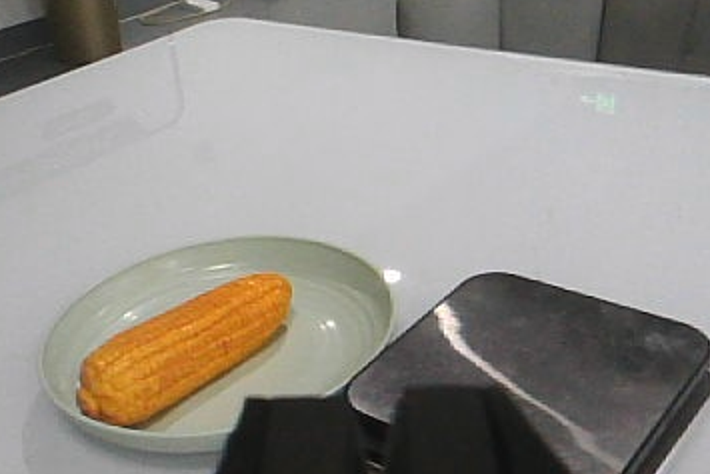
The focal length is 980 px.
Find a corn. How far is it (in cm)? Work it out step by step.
Position in the image: (155, 363)
Endpoints: (79, 403), (290, 297)
Apparent span = sqrt((290 - 79)^2 + (403 - 297)^2) = 236 px
True span ≈ 13.0 cm
Depth = focal length * true span / apparent span = 980 * 13.0 / 236 = 54.0 cm
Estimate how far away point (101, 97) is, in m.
1.010
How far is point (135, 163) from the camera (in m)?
0.841
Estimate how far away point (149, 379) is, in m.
0.498
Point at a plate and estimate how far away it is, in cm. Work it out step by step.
Position in the image: (343, 303)
Endpoints: (65, 411), (367, 263)
Apparent span = sqrt((367 - 65)^2 + (411 - 263)^2) = 336 px
True span ≈ 19.1 cm
Depth = focal length * true span / apparent span = 980 * 19.1 / 336 = 55.7 cm
